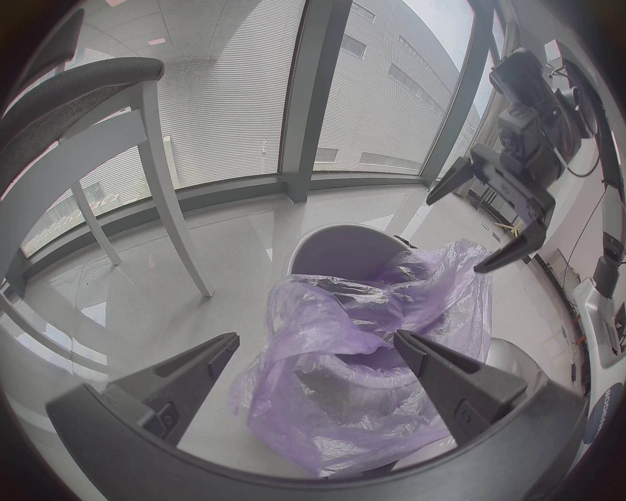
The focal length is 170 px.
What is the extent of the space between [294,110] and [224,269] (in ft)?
1.895

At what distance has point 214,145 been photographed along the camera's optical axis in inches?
19.46

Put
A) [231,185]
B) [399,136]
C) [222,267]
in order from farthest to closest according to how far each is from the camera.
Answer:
[399,136] → [231,185] → [222,267]

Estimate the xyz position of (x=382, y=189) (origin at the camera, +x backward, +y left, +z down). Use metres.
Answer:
(-1.012, -0.453, -0.397)

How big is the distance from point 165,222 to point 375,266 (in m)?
0.354

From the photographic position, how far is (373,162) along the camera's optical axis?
3.163 ft

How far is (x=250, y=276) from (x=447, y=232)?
110.5 cm

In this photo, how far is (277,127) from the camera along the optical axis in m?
0.564

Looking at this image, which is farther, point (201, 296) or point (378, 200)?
point (378, 200)

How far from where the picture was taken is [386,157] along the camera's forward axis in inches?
38.83

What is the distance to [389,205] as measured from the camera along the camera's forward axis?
87.9 cm

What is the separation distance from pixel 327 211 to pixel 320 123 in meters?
0.341

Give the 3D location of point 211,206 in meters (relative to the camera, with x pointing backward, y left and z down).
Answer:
(-0.571, 0.382, -0.168)

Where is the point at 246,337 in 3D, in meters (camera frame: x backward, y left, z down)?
(-0.328, 0.141, 0.187)

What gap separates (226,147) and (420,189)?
148.5 cm

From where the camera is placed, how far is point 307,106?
0.434 metres

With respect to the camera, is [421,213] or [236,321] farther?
[421,213]

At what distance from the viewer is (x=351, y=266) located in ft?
0.980

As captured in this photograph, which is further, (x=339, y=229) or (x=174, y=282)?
(x=174, y=282)

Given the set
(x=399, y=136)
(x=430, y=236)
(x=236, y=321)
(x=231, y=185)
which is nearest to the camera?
(x=236, y=321)

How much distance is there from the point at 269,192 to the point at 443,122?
1567 millimetres

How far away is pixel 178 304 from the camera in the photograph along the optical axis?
329 millimetres

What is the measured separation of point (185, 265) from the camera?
0.912 feet
